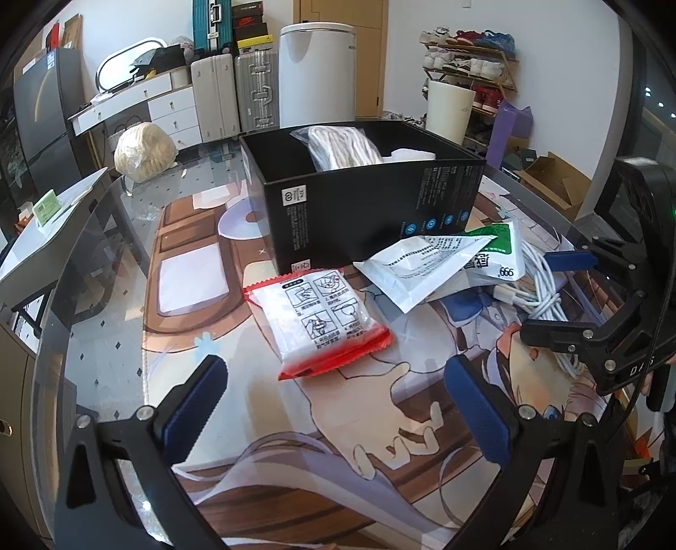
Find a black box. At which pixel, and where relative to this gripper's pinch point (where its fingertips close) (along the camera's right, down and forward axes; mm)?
[372,211], offset (22, -78, 26)

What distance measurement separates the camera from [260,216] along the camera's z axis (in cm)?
17.6

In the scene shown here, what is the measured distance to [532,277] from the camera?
164 millimetres

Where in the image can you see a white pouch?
(418, 262)

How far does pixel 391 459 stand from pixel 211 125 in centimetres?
201.2

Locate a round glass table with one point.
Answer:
(84, 304)

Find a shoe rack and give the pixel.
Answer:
[468,63]

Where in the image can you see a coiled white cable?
(544, 296)

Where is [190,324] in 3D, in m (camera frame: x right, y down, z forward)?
(-0.094, 0.028, 0.147)

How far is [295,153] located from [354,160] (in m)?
0.06

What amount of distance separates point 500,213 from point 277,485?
0.32m

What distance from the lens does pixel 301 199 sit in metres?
0.13

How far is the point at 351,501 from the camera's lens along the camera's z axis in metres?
0.08

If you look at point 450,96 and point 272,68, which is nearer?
point 450,96

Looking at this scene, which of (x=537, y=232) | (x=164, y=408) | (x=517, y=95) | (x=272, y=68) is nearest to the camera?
(x=164, y=408)

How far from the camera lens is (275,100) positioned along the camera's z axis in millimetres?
1488

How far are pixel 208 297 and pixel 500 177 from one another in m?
0.44

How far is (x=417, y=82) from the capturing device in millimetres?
1706

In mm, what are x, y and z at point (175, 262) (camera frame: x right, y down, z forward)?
(-133, -15, 185)

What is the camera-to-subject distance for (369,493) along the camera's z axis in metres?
0.09

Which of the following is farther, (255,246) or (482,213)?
(482,213)

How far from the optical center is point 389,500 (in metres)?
0.08

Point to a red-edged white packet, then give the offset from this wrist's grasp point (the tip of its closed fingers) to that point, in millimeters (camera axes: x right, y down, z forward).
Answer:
(320, 321), offset (-8, -15, -5)
